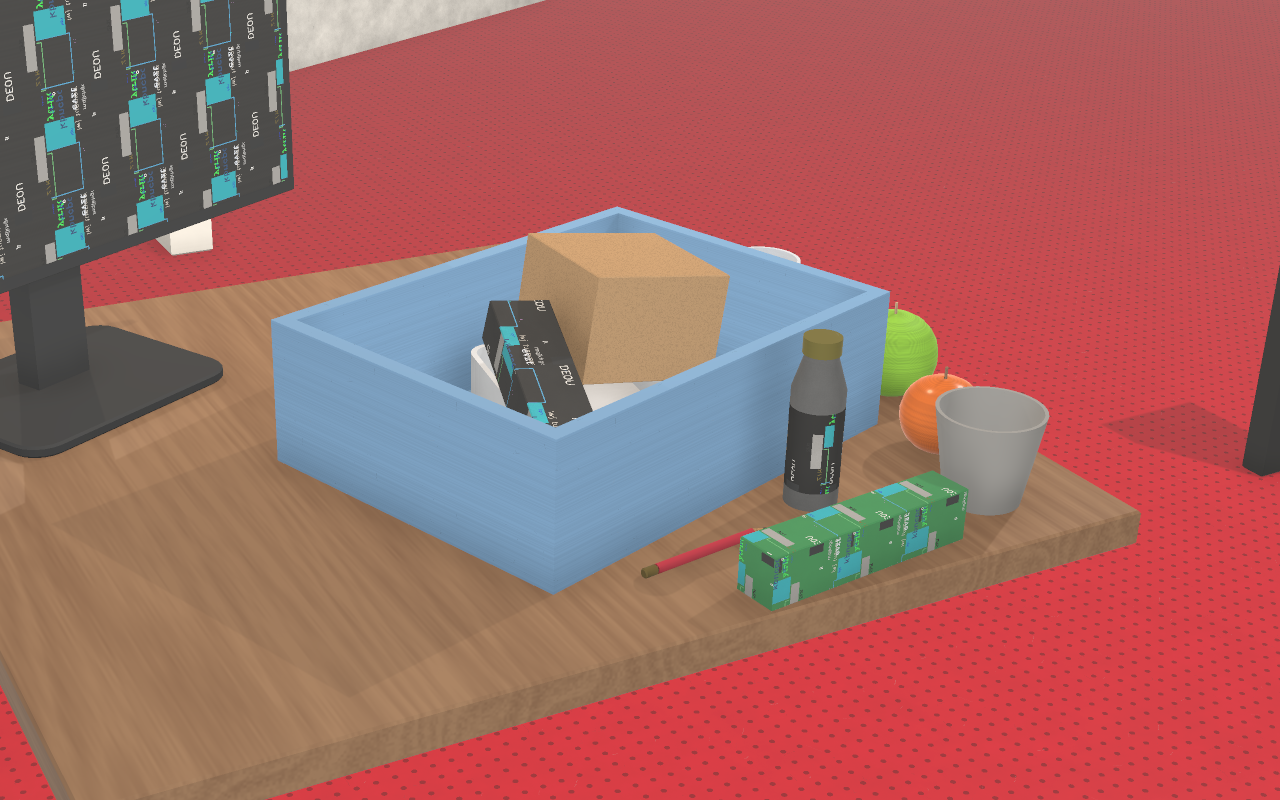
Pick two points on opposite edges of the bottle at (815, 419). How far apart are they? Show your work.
Real size ≈ 4.2 cm
Edges: (788, 418), (844, 422)
Size in pixels = √((844 − 788)² + (422 − 418)²) = 56 px
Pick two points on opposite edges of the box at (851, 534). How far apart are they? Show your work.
Real size ≈ 5.6 cm
Edges: (840, 502), (865, 575)
Size in pixels = √((865 − 840)² + (575 − 502)²) = 77 px
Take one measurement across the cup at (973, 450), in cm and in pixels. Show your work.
Real size ≈ 7.3 cm
Edges: (939, 450), (1037, 450)
Size in pixels = 1037 − 939 = 98 px
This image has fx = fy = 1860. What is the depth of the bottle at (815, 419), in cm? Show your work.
Depth = focal length × real size / size in pixels = 1860 × 4.2 / 56 = 139.5 cm
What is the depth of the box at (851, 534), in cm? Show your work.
Depth = focal length × real size / size in pixels = 1860 × 5.6 / 77 = 135.3 cm
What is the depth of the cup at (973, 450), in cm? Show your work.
Depth = focal length × real size / size in pixels = 1860 × 7.3 / 98 = 138.6 cm
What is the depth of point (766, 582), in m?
1.287
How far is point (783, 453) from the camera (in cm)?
147.9
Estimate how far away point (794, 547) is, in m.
1.287
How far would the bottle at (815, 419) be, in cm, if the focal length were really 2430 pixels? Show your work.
Depth = focal length × real size / size in pixels = 2430 × 4.2 / 56 = 182.2 cm
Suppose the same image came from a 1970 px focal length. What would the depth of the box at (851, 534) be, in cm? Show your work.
Depth = focal length × real size / size in pixels = 1970 × 5.6 / 77 = 143.3 cm
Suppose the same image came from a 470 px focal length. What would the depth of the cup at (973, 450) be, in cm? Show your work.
Depth = focal length × real size / size in pixels = 470 × 7.3 / 98 = 35.0 cm
